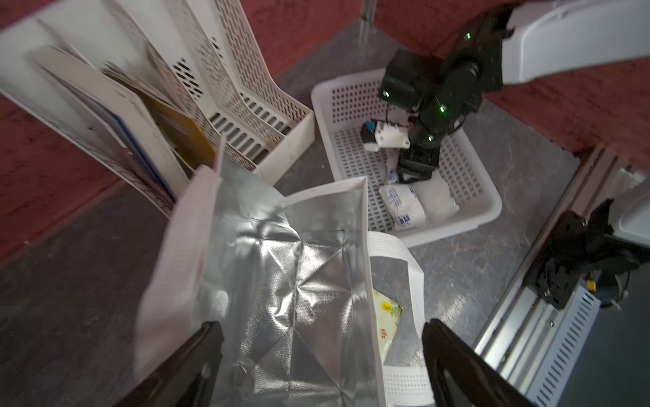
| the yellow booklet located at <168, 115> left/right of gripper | Left |
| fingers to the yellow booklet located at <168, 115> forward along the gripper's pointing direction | 27 cm |
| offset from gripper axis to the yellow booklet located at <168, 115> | 21 cm left / 5 cm up |
